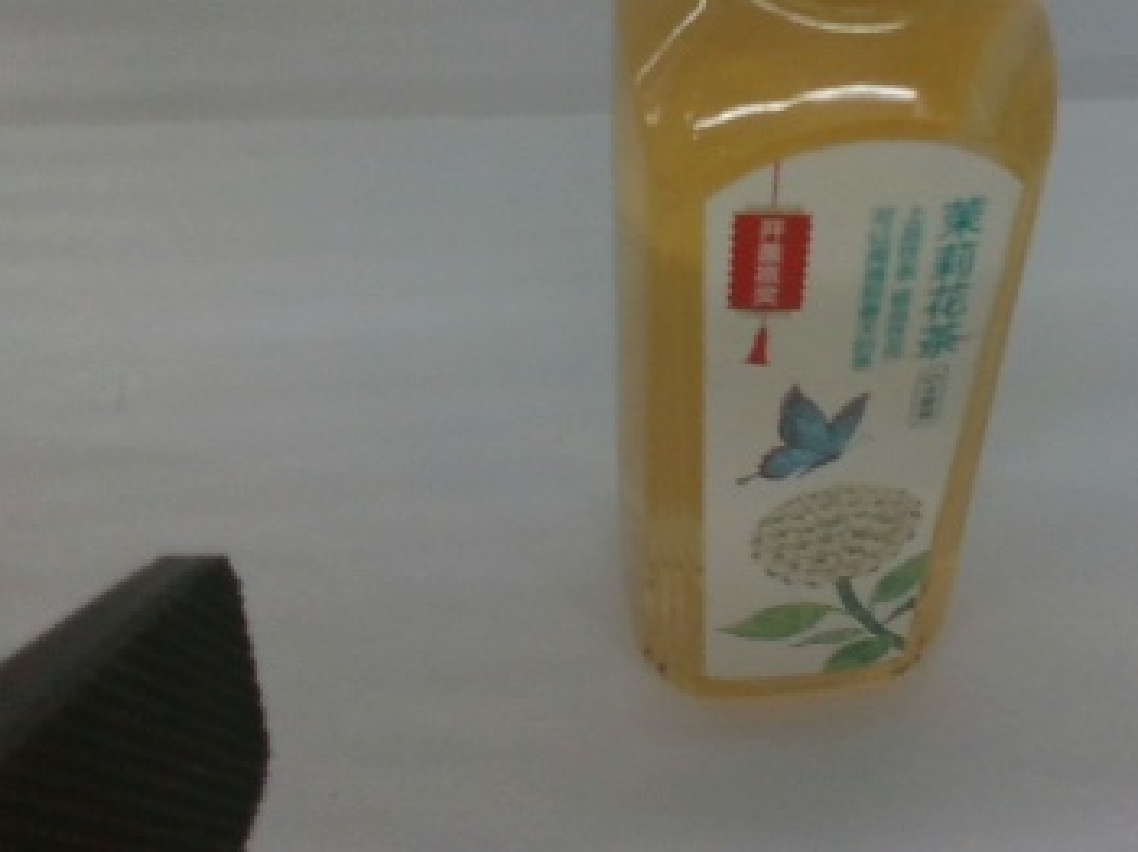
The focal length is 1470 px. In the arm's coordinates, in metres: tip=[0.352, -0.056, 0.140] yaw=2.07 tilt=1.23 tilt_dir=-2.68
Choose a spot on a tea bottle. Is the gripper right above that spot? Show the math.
Tea bottle: pixel (843, 232)
Spot straight below the gripper: below the picture
Offset right in the picture ≈ 0.009 m
Offset up in the picture ≈ 0.083 m
Picture right, in the arm's axes = (cos(yaw), sin(yaw)) = (cos(2.07), sin(2.07)) = (-0.479, 0.878)
Picture up, in the arm's axes = (-sin(yaw), cos(yaw)) = (-0.878, -0.479)
Move = offset right × picture right + offset up × picture up = 0.009 × (-0.479, 0.878) + 0.083 × (-0.878, -0.479) = (-0.077, -0.032) m
Target = tip + move = (0.352, -0.056) + (-0.077, -0.032) = (0.275, -0.088) m
Length of the move = √((-0.077)² + (-0.032)²) = 0.083 m
Lined up (within 0.02 m)? 0.083 ≥ 0.02, so no
